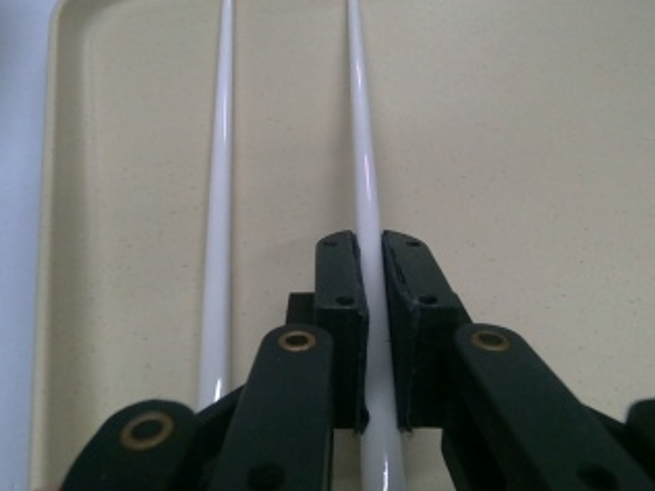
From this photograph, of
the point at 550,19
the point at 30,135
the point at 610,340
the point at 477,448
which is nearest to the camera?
the point at 477,448

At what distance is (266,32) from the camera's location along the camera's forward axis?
0.170 metres

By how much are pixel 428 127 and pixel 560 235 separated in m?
0.052

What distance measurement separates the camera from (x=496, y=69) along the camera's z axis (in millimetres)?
165

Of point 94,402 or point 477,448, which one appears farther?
point 94,402

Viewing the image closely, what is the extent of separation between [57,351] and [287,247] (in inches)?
2.31

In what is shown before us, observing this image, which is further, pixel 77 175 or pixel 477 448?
pixel 77 175

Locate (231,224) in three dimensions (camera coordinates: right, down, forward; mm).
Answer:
(-27, -6, 123)

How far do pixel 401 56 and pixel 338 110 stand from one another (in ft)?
0.126

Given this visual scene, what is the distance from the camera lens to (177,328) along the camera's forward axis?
10.8cm

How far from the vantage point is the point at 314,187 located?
132 millimetres

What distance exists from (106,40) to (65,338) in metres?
0.118

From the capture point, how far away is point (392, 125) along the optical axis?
0.147 m

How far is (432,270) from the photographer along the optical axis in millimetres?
86

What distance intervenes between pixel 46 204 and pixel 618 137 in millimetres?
174

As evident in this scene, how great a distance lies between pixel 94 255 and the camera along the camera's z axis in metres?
0.116

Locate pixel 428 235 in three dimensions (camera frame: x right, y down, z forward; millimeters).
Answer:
(28, -3, 125)

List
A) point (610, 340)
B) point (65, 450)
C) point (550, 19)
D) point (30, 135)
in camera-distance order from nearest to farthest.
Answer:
point (65, 450) < point (610, 340) < point (30, 135) < point (550, 19)

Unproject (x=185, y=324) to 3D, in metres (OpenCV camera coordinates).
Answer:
(-0.034, 0.019, 0.108)

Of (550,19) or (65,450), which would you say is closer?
(65,450)

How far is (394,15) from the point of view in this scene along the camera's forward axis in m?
0.179

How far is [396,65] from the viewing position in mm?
163
